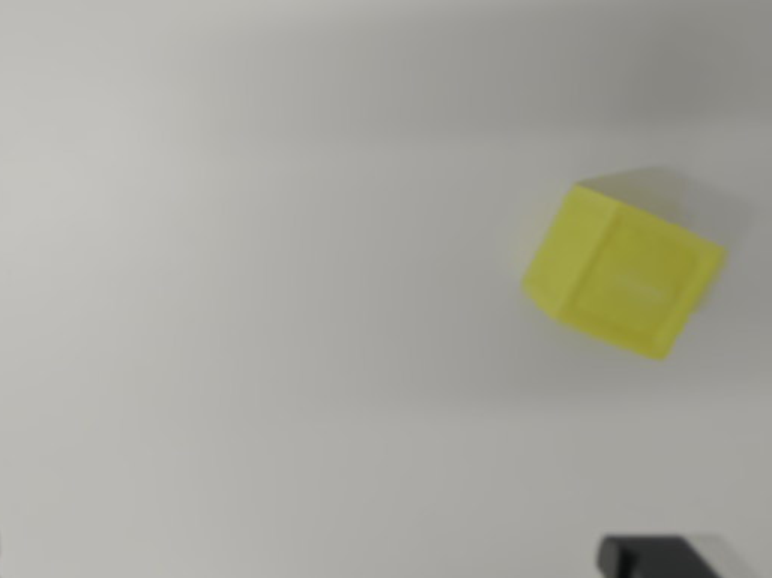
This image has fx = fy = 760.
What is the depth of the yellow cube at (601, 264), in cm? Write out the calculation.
Actual size ≈ 7.1 cm
Edges: (545, 238), (692, 308)
Size in the image = sqrt((692 - 545)^2 + (308 - 238)^2) = 163 px
Depth = focal length * actual size / size in the image = 760 * 7.1 / 163 = 33.1 cm
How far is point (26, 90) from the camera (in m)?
0.345
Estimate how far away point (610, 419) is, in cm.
39.8
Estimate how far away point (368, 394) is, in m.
0.392
